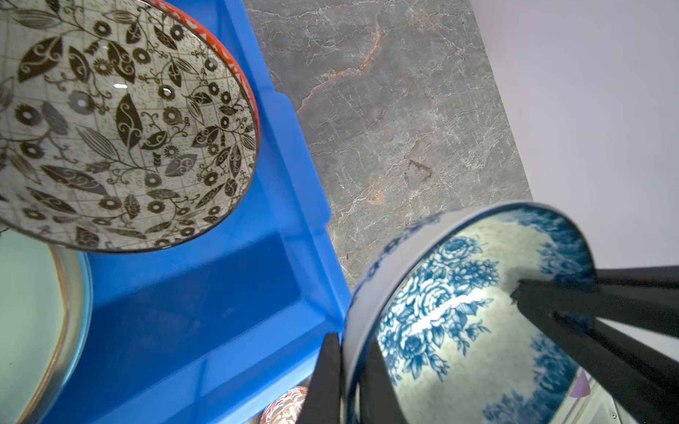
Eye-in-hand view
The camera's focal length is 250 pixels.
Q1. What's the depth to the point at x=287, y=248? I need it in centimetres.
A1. 24.8 centimetres, roughly.

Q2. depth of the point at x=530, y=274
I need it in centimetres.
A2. That's 12.0 centimetres.

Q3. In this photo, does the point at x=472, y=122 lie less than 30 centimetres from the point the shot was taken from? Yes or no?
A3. no

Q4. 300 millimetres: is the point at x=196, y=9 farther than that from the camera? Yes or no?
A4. no

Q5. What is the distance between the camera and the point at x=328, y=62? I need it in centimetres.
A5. 29.5 centimetres, roughly.

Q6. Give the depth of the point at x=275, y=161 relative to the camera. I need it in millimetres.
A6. About 181 millimetres.

